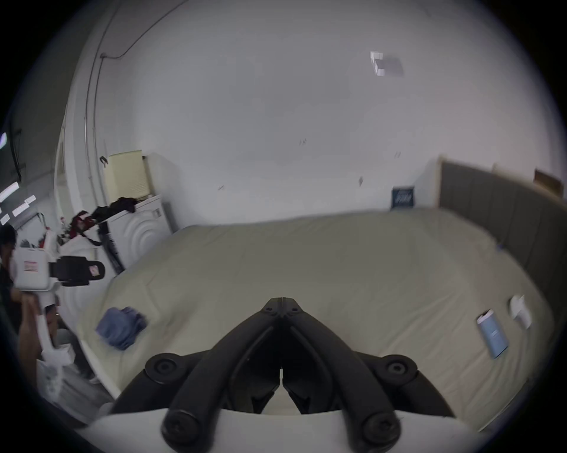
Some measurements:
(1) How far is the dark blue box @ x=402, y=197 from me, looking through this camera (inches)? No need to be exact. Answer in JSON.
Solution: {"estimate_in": 37}
